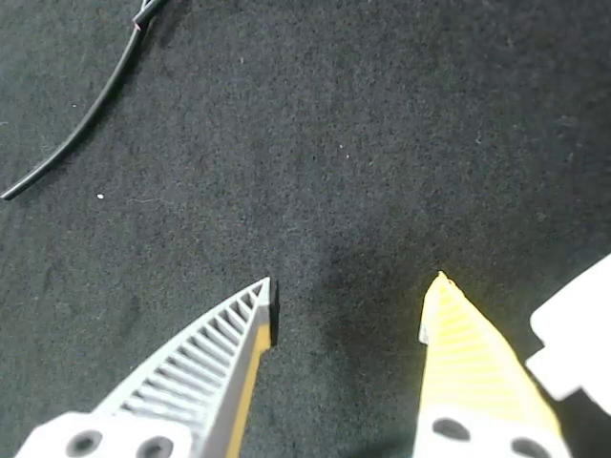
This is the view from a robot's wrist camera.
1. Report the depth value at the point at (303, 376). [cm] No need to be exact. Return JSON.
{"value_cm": 14}
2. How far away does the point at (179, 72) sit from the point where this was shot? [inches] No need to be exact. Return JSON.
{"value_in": 7}
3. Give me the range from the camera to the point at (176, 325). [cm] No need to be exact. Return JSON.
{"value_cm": 16}
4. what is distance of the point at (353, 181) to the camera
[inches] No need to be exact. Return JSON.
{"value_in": 6}
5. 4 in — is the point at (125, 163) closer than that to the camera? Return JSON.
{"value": false}
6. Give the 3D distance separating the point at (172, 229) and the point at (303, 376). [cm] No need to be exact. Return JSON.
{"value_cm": 7}
